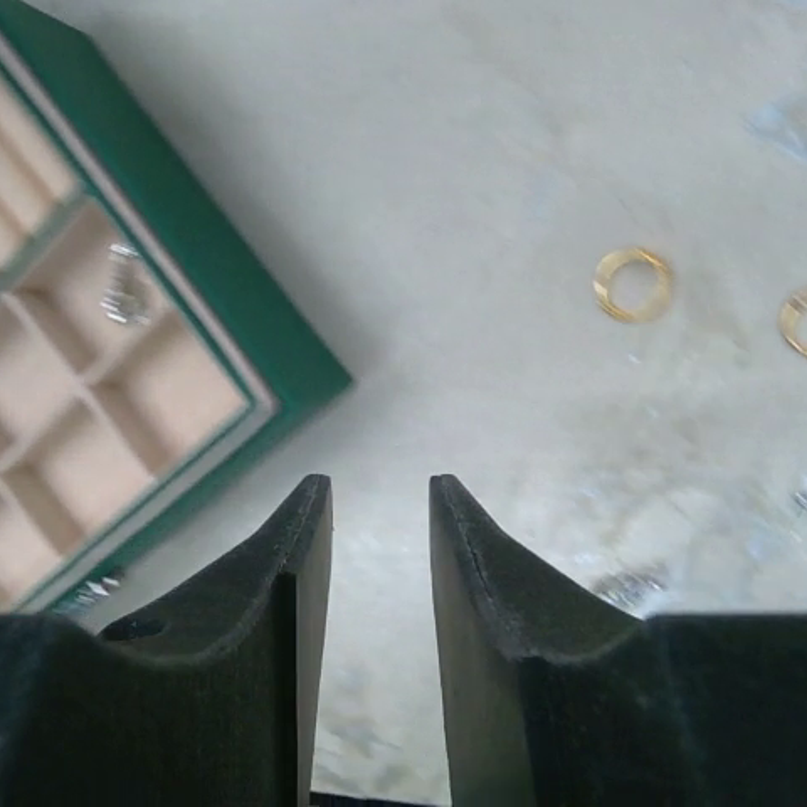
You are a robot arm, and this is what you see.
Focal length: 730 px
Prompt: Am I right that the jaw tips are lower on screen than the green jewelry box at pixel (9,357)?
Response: Yep.

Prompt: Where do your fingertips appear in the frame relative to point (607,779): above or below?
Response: In the frame, the fingertips are above point (607,779).

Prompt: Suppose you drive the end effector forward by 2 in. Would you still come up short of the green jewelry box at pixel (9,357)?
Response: Yep

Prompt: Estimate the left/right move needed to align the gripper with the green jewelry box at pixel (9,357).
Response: Taken left-right from the claw, the green jewelry box at pixel (9,357) is located 132 mm left.

